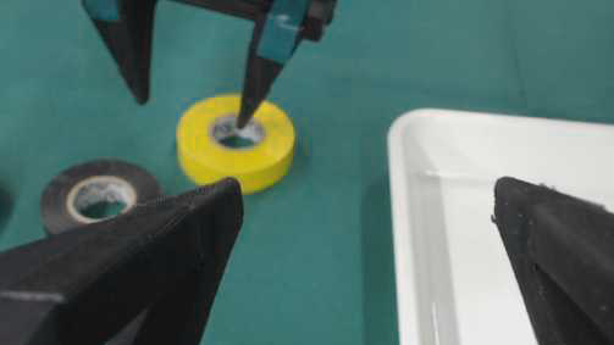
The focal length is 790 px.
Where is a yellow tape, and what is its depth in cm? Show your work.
Location: (232, 159)
Edges: (176, 130), (291, 155)
Apparent size = sqrt((291 - 176)^2 + (155 - 130)^2) = 118 px
Real size: about 7.0 cm
Depth = focal length * real size / apparent size = 790 * 7.0 / 118 = 46.9 cm
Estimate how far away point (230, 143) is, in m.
0.503
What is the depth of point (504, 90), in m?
0.604
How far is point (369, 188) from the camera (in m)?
0.505
